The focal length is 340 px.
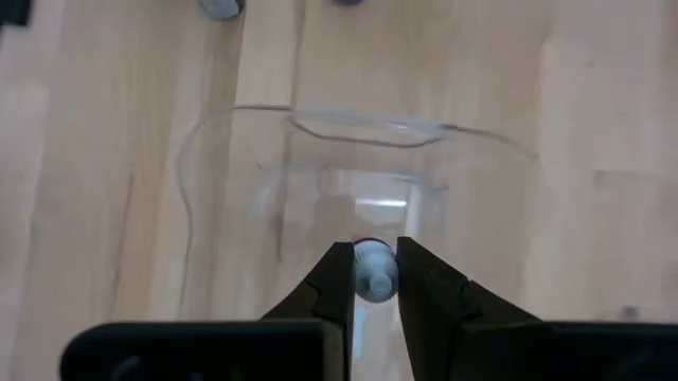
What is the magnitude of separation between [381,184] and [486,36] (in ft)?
0.46

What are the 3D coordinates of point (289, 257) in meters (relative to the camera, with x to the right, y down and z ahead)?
(-0.037, 0.047, 0.249)

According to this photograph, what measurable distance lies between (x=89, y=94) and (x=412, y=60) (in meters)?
0.24

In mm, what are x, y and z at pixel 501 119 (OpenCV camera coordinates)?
(121, -56, 256)

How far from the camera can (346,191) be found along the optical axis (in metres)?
0.25

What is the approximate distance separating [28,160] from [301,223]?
208mm

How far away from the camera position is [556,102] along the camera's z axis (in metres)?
0.26

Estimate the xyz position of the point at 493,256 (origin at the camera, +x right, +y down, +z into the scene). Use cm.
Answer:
(11.3, 4.7, 25.1)

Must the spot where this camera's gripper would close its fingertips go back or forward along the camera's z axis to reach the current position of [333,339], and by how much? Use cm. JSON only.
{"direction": "back", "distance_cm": 6.4}

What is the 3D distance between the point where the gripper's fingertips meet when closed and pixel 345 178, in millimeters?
147

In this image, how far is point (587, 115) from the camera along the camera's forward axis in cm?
25.7

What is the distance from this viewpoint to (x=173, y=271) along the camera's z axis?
247 millimetres

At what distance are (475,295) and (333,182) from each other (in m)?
0.19

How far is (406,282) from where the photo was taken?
3.37 inches

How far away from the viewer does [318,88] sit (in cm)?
25.6

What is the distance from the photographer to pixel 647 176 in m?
0.26

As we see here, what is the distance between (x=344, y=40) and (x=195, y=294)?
0.22 meters

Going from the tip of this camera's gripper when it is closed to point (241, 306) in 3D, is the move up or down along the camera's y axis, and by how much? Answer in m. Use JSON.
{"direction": "down", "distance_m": 0.064}

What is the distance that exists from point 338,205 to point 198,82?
0.460 feet

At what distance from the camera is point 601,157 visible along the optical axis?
0.837 feet

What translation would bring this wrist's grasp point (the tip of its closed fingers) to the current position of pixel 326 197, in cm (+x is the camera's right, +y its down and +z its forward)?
(-2.1, -1.5, 14.3)

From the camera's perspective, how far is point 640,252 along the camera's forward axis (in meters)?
0.25
